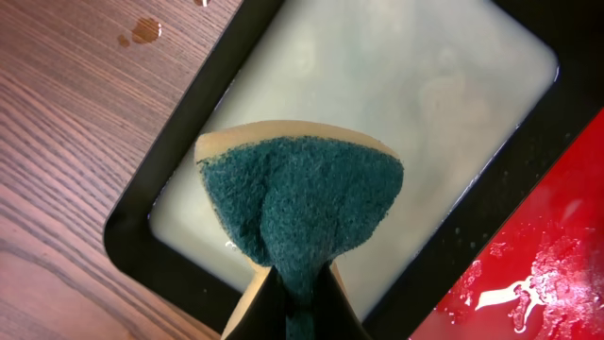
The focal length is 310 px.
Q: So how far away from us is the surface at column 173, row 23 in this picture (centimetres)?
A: 19.7 centimetres
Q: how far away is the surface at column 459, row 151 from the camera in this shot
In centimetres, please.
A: 20.2 centimetres
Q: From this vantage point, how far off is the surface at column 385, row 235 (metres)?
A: 0.211 metres
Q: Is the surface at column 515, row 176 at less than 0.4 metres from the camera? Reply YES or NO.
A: YES
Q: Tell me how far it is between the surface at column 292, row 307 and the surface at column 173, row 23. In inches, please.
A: 7.6 inches
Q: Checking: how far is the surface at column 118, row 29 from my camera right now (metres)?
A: 0.197 metres
